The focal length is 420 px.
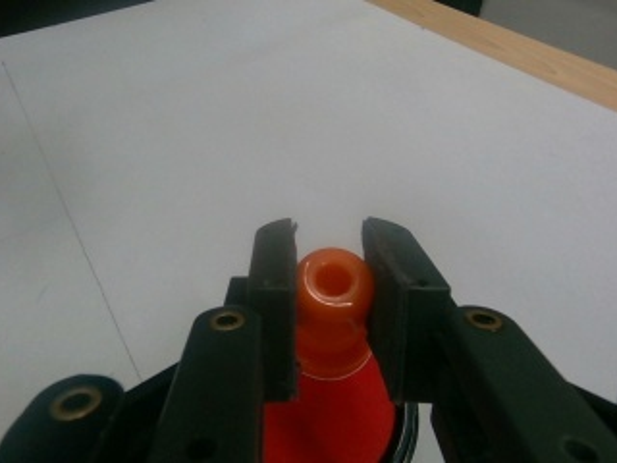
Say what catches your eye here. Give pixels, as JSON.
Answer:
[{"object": "red squeeze bottle", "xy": [328, 290]}]

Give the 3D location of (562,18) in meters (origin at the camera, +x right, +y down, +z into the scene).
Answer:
(0.763, -0.643, 1.286)

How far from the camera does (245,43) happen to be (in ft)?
1.055

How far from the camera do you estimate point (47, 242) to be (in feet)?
0.615

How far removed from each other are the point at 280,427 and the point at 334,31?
30.5cm

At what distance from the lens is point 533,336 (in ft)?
0.511

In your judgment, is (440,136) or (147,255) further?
(440,136)

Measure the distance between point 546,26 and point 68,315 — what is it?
158.5 cm

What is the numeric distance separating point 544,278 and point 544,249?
0.017m

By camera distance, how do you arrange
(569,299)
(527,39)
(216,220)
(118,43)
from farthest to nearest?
(527,39) → (118,43) → (216,220) → (569,299)

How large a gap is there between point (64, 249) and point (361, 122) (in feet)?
0.566

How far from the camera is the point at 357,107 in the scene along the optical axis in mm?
262

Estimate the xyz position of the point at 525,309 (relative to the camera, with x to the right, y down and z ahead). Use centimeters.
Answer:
(8.3, 3.0, 16.4)

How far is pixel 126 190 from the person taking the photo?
21.1 cm

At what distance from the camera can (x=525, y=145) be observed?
23.4 centimetres

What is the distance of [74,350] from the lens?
0.152 metres

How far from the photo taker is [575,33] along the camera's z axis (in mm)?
1276

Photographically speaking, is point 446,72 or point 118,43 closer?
point 446,72
